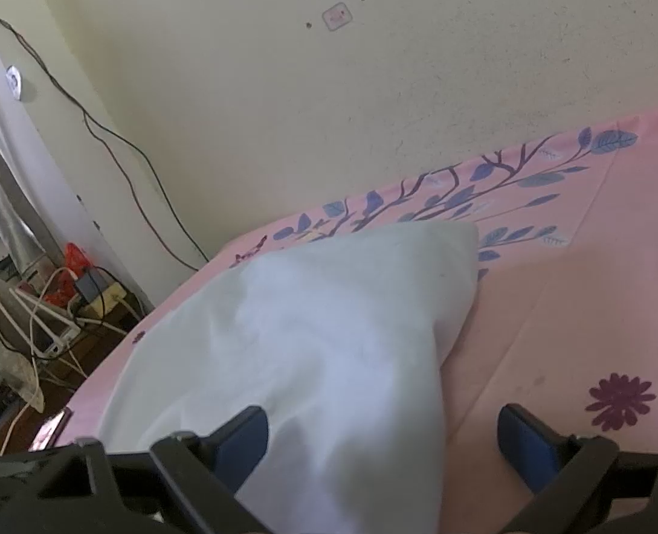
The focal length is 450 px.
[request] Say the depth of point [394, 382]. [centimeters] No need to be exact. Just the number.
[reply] 13
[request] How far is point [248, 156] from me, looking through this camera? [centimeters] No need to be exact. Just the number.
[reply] 65
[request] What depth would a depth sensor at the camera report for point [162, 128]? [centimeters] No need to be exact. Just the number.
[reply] 73
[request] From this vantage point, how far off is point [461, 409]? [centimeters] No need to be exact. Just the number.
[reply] 17
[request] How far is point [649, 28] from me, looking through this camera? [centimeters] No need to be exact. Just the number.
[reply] 26
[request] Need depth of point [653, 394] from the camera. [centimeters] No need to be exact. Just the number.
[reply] 12
